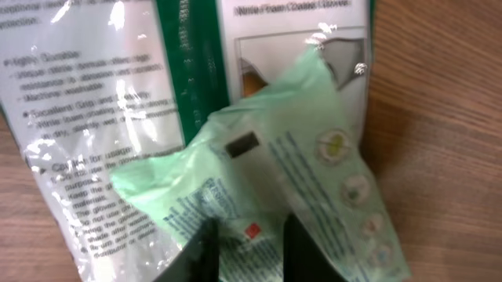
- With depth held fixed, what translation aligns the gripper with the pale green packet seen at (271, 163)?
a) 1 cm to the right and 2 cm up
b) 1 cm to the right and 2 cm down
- a) 1 cm to the right and 2 cm up
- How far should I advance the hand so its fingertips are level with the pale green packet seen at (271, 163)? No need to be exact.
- 1 cm
